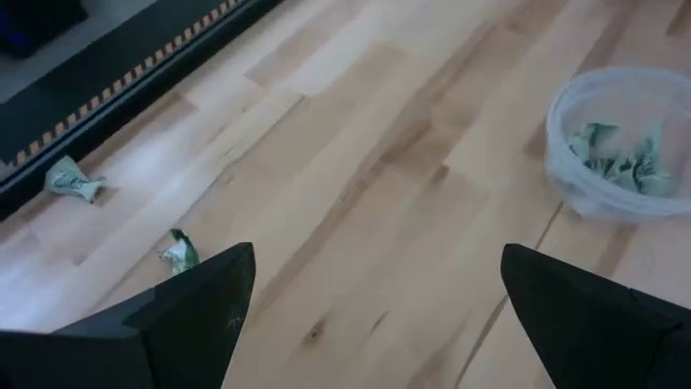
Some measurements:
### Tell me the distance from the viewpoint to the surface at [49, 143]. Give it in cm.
The camera is 32.7 cm from the surface at [49, 143].

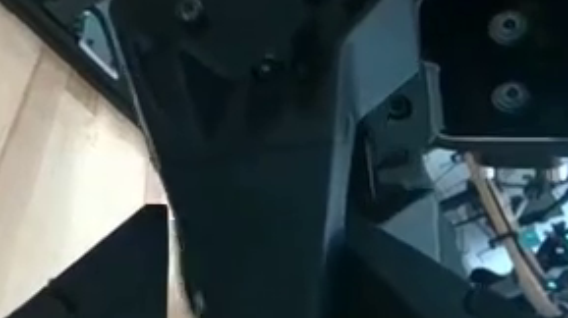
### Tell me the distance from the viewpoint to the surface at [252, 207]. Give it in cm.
The camera is 9.4 cm from the surface at [252, 207].

